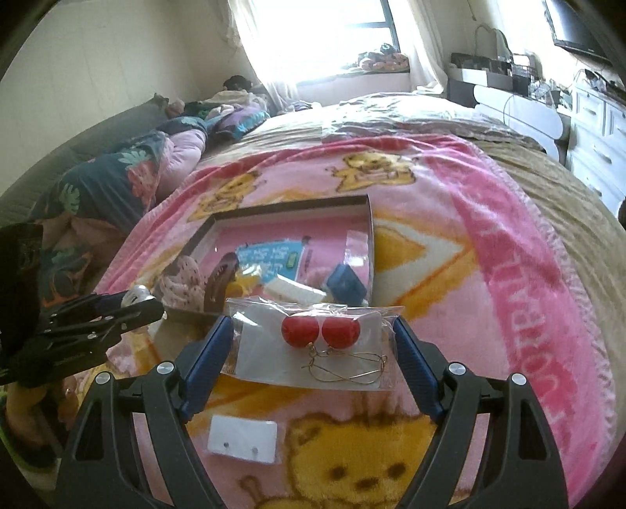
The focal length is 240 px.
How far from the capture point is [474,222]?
0.302m

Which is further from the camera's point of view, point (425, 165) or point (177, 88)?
point (177, 88)

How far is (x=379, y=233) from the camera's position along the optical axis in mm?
342

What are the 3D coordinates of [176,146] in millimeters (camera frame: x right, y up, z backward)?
(-600, 495, -869)

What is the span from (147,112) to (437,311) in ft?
7.685

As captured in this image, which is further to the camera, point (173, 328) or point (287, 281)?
point (173, 328)

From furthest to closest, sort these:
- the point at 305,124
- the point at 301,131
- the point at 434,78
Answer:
the point at 434,78
the point at 305,124
the point at 301,131

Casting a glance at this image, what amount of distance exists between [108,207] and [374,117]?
1.025m

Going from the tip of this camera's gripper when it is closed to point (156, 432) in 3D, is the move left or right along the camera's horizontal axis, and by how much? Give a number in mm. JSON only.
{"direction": "left", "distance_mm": 42}

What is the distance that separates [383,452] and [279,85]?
2877 millimetres

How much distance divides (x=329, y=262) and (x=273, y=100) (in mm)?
2577

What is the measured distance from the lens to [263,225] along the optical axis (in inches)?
16.93

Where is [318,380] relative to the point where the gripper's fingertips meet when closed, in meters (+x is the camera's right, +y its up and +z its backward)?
(0.002, -0.020, 0.029)

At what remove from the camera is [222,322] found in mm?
101

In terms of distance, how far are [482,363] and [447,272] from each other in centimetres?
12.4

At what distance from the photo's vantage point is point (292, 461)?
0.148 m

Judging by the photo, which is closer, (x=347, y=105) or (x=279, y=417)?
(x=279, y=417)

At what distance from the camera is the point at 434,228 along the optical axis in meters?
0.320

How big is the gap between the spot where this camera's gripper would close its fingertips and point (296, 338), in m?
0.026

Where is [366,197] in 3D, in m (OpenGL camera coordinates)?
(0.089, 0.095, -0.369)

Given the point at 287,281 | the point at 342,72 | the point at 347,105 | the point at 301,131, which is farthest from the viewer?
the point at 342,72

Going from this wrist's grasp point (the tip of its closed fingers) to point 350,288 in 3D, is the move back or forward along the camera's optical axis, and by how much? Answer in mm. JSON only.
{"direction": "forward", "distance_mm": 109}

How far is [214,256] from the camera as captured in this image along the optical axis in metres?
0.400

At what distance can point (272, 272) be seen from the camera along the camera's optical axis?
1.090 ft

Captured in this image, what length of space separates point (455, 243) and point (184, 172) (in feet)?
3.112

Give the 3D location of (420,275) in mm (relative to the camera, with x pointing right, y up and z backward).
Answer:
(132, -22, -267)

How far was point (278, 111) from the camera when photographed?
87.96 inches
